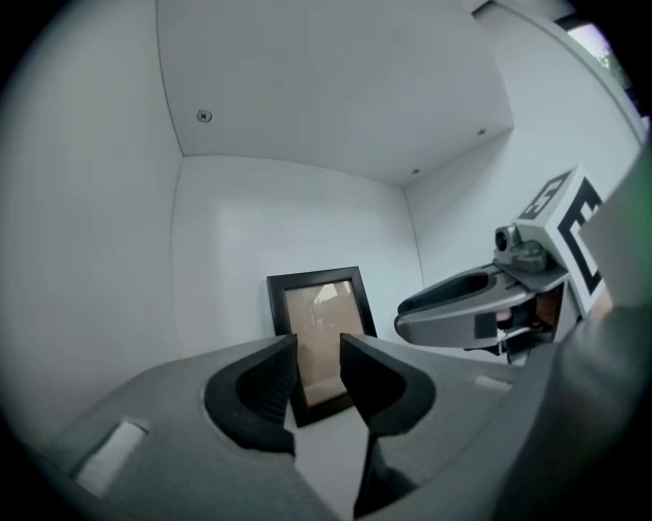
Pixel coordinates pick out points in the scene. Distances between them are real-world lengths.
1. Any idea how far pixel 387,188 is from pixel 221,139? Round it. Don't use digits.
eleven inches
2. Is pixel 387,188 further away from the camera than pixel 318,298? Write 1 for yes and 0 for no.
1
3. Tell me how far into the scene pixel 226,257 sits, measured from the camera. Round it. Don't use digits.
six inches
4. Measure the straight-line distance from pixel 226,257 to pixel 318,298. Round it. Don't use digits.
four inches
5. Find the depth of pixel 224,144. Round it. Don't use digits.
five inches
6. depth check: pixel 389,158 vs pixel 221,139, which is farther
pixel 389,158
